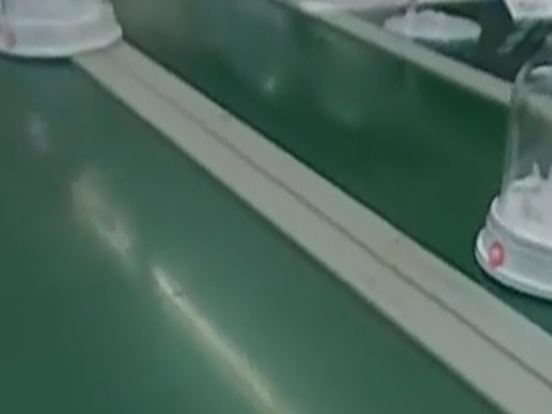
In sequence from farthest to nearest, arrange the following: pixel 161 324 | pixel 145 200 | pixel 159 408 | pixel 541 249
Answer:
1. pixel 159 408
2. pixel 161 324
3. pixel 145 200
4. pixel 541 249

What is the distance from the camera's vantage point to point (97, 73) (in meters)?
1.315

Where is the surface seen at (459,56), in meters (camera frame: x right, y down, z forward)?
(0.244, -0.201, 1.507)

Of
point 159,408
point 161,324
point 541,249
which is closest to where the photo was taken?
point 541,249

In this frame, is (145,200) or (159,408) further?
(159,408)

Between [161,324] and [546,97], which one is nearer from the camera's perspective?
[546,97]

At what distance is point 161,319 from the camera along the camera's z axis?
1.357 metres

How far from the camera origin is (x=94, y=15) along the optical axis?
4.218 ft

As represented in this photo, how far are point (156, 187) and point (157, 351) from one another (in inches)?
11.84

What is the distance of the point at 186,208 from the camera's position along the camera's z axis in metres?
1.189

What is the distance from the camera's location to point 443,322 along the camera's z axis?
0.811 metres

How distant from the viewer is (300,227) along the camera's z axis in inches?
41.54

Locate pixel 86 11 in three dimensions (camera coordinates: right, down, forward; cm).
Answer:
(-20.7, -21.4, 126.5)

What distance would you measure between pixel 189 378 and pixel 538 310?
0.716 m

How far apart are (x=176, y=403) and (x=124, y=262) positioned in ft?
0.637

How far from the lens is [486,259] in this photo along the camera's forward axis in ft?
2.710

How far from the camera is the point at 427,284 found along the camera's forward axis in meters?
0.815

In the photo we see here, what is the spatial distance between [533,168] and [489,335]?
0.431ft

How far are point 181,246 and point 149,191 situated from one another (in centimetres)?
13.9

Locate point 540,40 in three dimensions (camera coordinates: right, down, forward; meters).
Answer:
(0.187, -0.118, 0.798)

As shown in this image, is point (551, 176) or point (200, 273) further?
point (200, 273)

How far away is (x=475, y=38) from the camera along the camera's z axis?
4.843 feet

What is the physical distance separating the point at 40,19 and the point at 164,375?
18.04 inches
